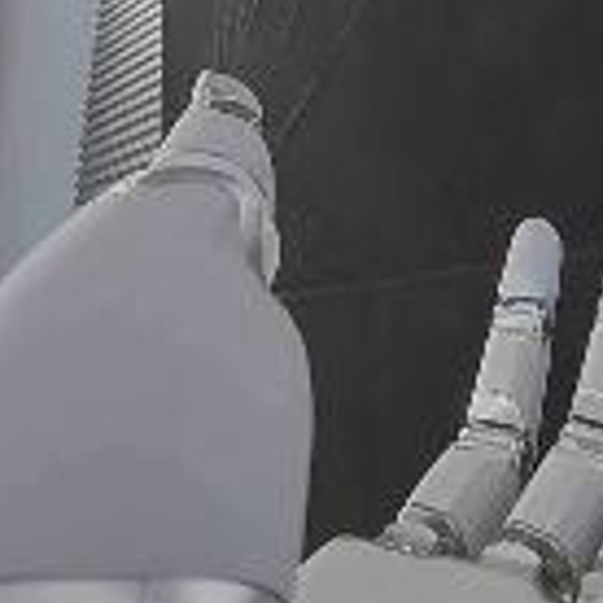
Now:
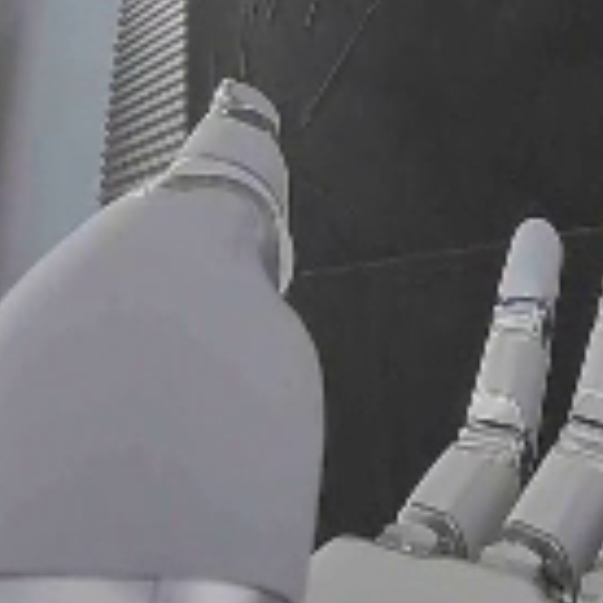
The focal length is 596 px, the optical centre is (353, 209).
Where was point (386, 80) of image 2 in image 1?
[359, 105]
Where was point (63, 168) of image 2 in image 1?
[38, 185]
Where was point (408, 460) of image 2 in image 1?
[380, 472]
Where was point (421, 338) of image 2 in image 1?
[393, 363]
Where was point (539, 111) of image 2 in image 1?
[510, 138]
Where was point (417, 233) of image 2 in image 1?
[388, 258]
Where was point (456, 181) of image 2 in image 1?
[428, 206]
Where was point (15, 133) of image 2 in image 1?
out of view
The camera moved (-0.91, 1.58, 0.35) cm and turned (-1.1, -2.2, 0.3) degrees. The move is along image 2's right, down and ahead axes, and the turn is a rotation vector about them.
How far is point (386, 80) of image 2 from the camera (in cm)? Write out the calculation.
Match in image 1: (359, 105)
Lens distortion: too large to triangulate
Depth ≈ 119.3 cm
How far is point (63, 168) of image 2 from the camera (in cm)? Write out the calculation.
Match in image 1: (38, 185)
Lens distortion: too large to triangulate
Depth ≈ 216.5 cm
